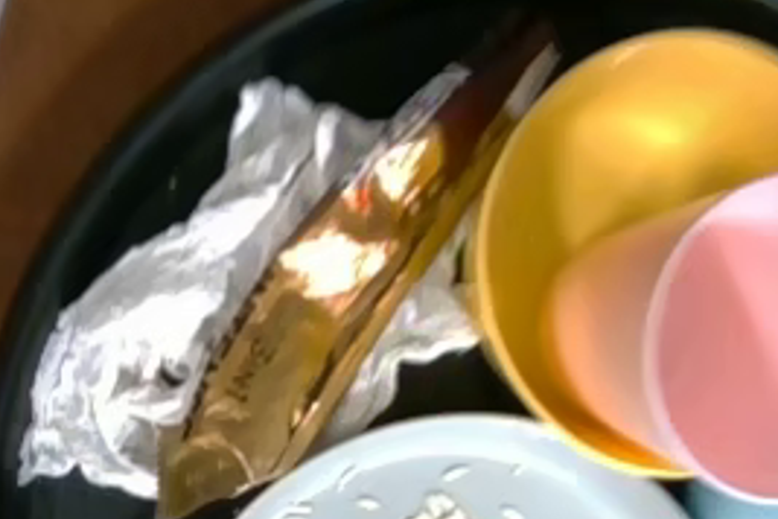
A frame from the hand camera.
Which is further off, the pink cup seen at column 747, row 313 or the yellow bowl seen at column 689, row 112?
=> The yellow bowl.
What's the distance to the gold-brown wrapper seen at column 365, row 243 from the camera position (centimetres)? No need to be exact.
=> 26 cm.
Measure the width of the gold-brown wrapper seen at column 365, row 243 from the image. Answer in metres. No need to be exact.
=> 0.04 m.
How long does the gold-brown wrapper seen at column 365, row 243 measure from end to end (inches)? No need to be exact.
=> 6 in.
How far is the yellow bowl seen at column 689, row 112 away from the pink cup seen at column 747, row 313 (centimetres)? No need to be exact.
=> 8 cm.
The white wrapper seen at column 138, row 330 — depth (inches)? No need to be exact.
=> 10 in.
